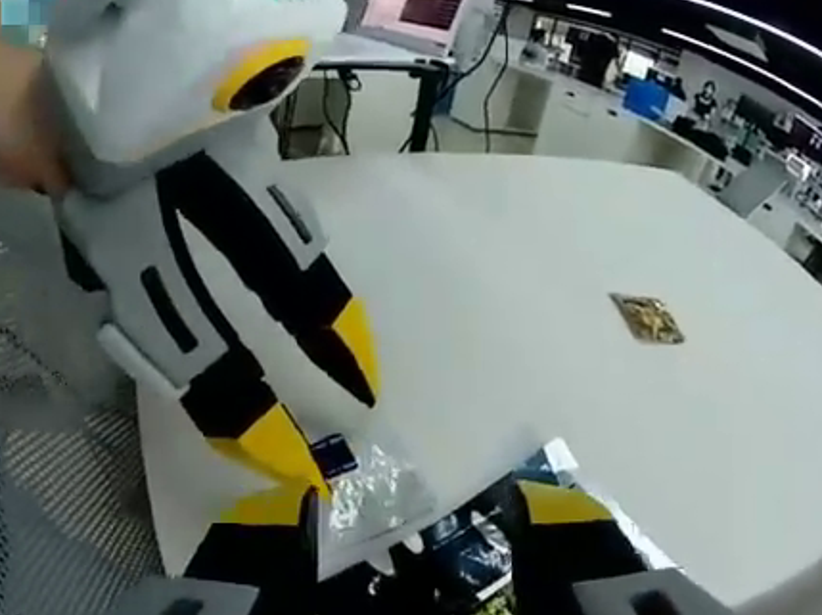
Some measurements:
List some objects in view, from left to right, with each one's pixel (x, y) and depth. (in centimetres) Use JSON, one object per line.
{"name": "clear plastic packet", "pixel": [376, 491], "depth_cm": 17.5}
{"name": "brown square packet", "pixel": [646, 318], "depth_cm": 32.4}
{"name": "blue box", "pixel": [648, 100], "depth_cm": 211.0}

